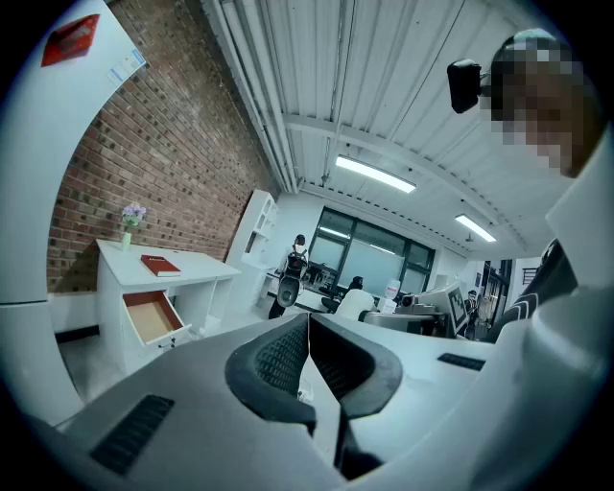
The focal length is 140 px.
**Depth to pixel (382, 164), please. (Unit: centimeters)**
Around 211.2 cm.

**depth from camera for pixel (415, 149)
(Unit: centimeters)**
Around 154.0 cm.

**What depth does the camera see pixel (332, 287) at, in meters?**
Around 3.690 m.

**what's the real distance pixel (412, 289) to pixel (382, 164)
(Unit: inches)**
Around 142.4 in.

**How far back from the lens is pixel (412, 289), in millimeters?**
Around 3646 mm.

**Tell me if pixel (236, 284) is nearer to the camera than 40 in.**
No.

